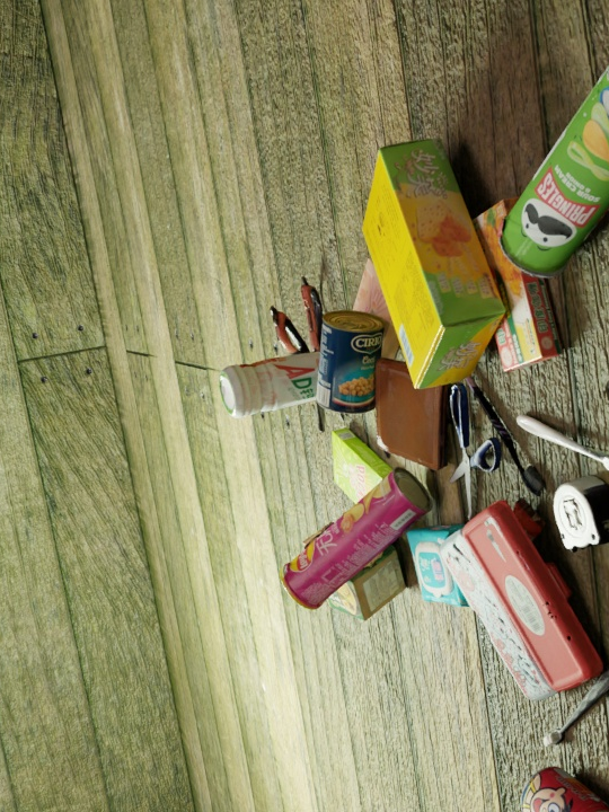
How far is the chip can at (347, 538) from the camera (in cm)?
130.7
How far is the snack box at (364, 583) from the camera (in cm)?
141.8
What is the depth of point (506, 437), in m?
1.09
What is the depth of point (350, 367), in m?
1.22
